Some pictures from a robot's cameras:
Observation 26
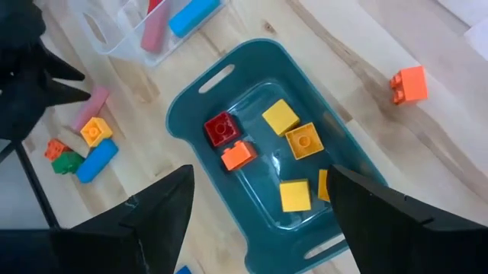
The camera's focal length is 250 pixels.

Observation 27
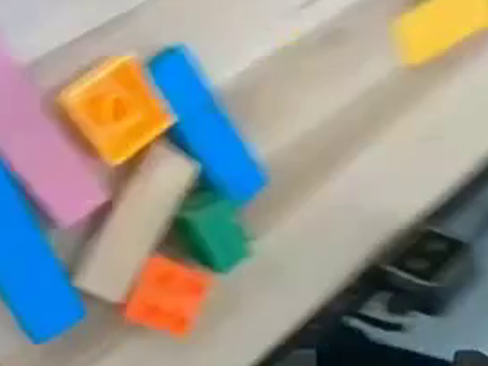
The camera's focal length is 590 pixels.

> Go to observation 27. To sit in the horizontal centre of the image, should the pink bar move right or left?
right
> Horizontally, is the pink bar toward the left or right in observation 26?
left
